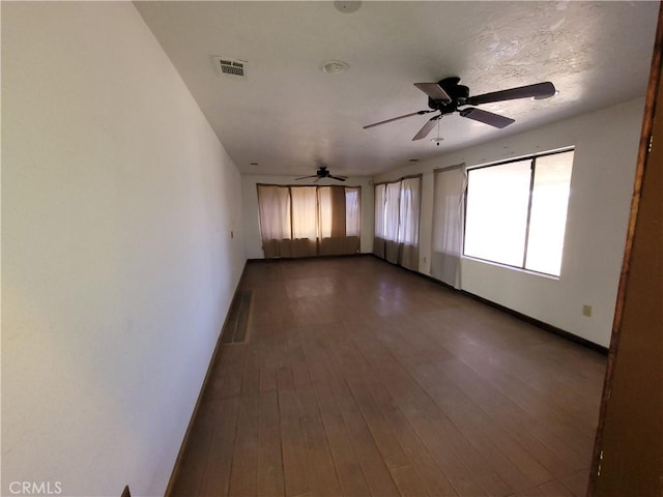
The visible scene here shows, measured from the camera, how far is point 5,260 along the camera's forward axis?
55cm

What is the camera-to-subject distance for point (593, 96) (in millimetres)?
2209

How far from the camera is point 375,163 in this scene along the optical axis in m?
5.34

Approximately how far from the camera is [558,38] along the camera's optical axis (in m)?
1.44

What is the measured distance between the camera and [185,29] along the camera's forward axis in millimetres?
1318

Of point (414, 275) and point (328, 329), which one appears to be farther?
point (414, 275)

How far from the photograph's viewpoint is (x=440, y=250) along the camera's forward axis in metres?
4.71

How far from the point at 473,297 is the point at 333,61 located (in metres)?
3.89

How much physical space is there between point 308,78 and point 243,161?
11.2 ft

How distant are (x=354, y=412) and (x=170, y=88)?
2484mm

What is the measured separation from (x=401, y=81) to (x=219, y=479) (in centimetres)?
277

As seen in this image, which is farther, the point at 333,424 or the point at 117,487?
the point at 333,424

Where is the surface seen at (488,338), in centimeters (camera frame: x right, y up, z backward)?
(179, -102, -292)

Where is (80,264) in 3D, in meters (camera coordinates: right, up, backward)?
(-0.76, -0.05, -0.78)

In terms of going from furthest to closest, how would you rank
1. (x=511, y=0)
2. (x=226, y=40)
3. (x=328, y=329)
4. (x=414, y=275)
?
(x=414, y=275) → (x=328, y=329) → (x=226, y=40) → (x=511, y=0)

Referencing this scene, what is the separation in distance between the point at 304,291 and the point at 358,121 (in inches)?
115

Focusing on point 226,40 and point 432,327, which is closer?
point 226,40

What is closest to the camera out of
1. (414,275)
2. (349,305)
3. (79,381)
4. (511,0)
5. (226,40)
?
(79,381)

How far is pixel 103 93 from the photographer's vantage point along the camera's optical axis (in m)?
0.93

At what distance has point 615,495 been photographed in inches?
30.7

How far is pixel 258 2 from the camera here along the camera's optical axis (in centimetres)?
115

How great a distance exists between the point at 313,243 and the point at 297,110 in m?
5.03

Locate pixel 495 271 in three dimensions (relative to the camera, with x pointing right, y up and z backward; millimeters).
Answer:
(2376, -337, -3715)
